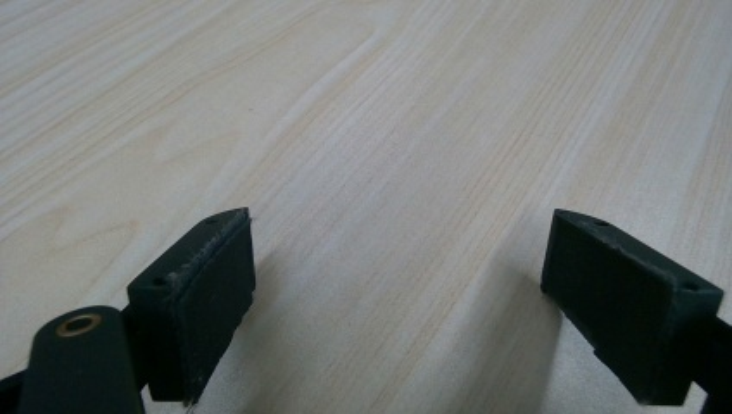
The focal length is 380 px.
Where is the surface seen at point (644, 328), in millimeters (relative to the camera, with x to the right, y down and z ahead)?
(48, 21, 65)

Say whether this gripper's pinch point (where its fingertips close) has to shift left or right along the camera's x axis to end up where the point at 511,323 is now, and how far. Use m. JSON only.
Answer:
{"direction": "right", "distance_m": 0.029}

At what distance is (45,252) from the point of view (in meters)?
0.108

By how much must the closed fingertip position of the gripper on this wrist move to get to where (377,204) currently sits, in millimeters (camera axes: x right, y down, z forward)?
(-6, -8, 2)

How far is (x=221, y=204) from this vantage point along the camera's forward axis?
115 millimetres

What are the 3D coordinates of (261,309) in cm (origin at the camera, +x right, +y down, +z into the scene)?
(-2.8, 2.8, 10.1)

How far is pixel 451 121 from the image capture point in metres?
0.131

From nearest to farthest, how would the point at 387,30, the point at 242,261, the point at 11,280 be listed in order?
the point at 242,261
the point at 11,280
the point at 387,30

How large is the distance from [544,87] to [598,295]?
9.3cm

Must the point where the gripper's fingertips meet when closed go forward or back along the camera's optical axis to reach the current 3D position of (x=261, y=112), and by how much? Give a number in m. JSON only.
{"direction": "forward", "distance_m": 0.019}

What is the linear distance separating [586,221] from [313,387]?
0.074m

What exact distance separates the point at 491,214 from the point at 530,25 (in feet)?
0.309

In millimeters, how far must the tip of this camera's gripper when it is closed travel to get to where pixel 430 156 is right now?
29

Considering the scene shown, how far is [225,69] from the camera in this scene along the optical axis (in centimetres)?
14.3

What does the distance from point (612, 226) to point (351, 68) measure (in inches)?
4.10

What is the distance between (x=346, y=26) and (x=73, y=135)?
0.356 feet

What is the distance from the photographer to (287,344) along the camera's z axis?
97 mm

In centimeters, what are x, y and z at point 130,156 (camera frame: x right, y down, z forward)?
(-7.8, -1.7, 12.4)

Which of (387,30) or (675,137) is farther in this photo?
(387,30)

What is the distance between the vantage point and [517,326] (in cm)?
9.9

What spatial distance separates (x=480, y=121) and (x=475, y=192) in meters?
0.029

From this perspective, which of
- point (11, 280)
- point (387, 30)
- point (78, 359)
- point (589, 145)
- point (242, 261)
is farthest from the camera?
point (387, 30)

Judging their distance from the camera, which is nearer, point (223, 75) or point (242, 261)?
point (242, 261)

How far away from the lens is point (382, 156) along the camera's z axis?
0.407 feet

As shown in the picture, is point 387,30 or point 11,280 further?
point 387,30

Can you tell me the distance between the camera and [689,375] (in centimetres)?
6.2

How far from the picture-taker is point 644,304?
0.211ft
